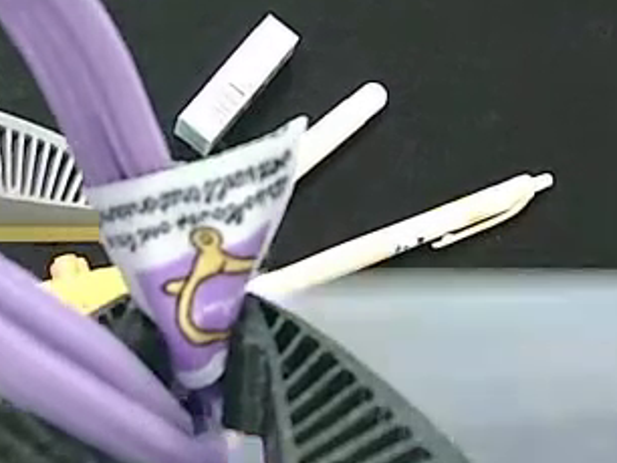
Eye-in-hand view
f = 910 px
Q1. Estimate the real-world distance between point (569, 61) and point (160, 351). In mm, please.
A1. about 318 millimetres

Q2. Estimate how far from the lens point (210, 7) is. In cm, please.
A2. about 36.5 centimetres

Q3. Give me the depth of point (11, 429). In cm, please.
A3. about 10.2 centimetres

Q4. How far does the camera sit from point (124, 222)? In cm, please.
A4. about 11.1 centimetres

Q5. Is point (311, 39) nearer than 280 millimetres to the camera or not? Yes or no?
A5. no

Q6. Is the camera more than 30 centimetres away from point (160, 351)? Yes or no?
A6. no

